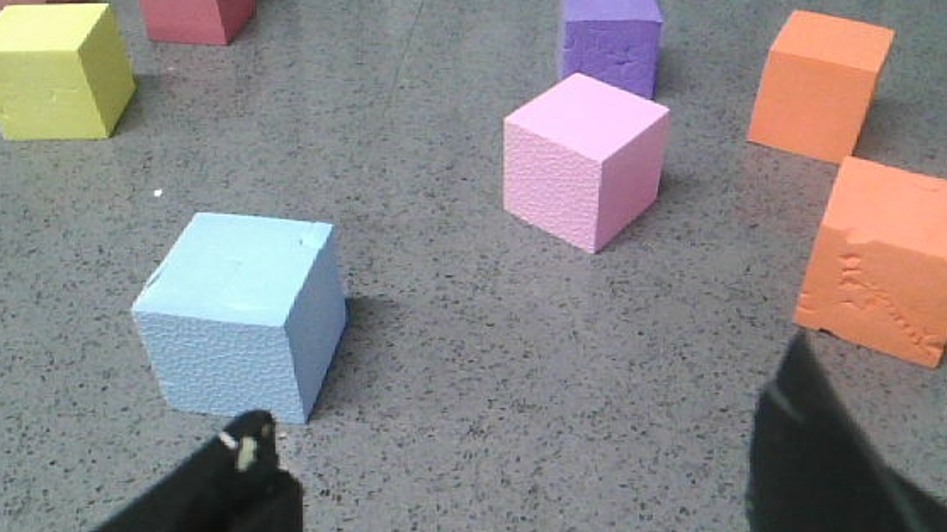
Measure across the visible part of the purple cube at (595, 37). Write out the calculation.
Actual size ≈ 6.1 cm
Edge pixels: (559, 36), (658, 40)
Apparent size = √((658 − 559)² + (40 − 36)²) = 99 px
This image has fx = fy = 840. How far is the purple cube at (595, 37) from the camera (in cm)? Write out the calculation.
Depth = focal length × actual size ÷ apparent size = 840 × 6.1 ÷ 99 = 51.8 cm
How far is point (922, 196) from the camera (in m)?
0.370
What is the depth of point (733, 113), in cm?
53.8
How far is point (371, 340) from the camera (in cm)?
38.5
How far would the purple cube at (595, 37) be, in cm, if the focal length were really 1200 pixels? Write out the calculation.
Depth = focal length × actual size ÷ apparent size = 1200 × 6.1 ÷ 99 = 73.9 cm
